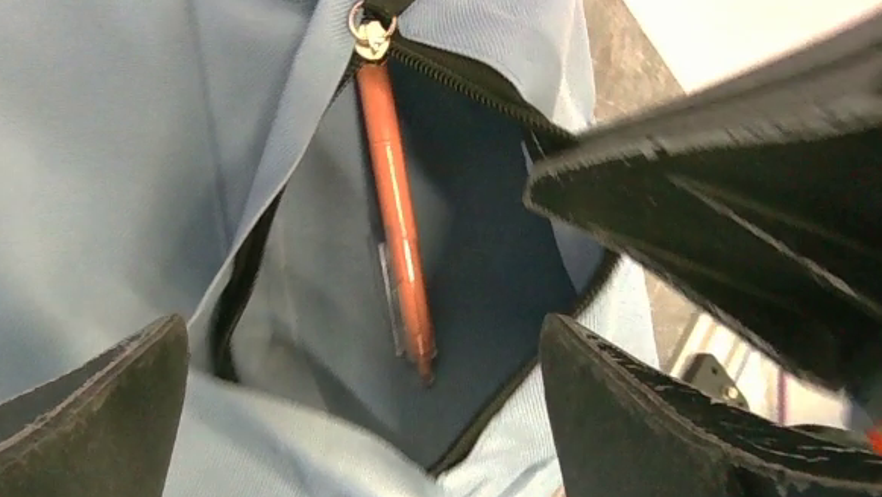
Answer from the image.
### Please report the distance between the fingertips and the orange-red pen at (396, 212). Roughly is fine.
Close to 8 cm.

